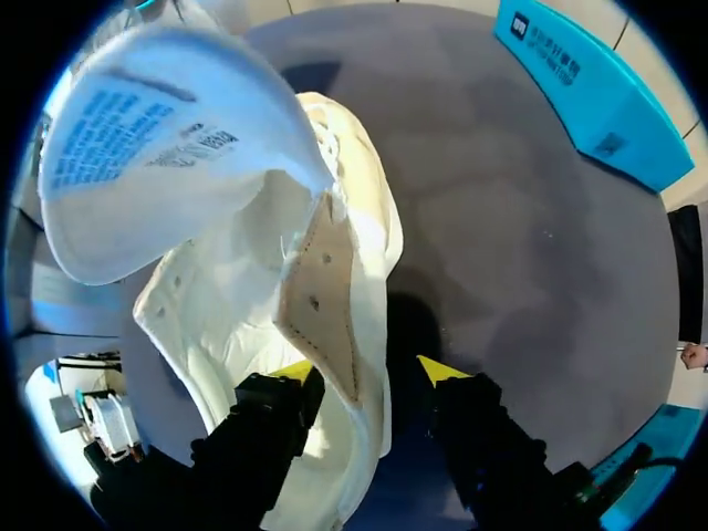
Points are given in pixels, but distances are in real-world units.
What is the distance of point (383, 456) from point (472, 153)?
26.2 cm

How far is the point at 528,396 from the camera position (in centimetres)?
13.8

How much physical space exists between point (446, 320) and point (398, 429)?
0.297ft

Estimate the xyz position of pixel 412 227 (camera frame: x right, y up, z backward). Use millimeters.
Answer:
(32, 34, -170)

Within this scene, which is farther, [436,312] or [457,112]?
[457,112]

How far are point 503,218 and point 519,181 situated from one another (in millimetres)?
47

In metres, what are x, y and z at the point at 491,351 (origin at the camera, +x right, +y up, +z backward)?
(0.091, -0.059, -0.149)

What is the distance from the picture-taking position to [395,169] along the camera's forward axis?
0.180 metres

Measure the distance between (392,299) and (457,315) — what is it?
1.92 inches

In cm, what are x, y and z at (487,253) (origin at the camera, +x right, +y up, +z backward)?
(9.0, 1.4, -16.1)

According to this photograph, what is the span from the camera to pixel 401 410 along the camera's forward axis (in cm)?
14.7

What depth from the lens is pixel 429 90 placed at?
0.643 ft

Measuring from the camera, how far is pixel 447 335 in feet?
0.506

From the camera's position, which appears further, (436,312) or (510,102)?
(510,102)

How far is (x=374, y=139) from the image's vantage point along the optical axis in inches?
7.37

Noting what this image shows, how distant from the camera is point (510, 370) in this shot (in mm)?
144

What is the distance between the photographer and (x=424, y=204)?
17.2 cm

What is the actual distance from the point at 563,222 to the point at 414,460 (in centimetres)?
24.6

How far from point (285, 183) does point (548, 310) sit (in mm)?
242

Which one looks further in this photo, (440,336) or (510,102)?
(510,102)

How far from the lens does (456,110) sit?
7.40 inches
